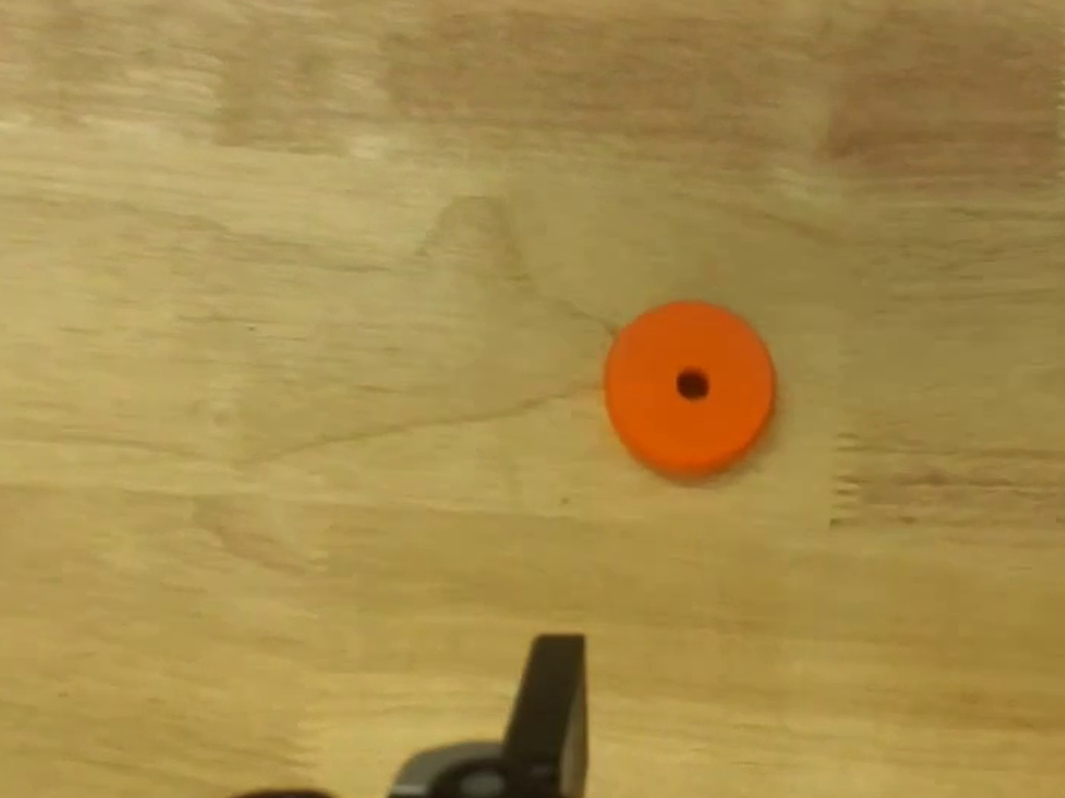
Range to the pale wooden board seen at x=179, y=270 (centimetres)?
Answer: about 24.1 centimetres
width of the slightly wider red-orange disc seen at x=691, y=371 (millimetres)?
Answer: about 37 millimetres
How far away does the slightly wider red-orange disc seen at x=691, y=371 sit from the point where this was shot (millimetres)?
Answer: about 240 millimetres
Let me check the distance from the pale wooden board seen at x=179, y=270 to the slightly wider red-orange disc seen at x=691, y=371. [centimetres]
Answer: about 11.3 centimetres
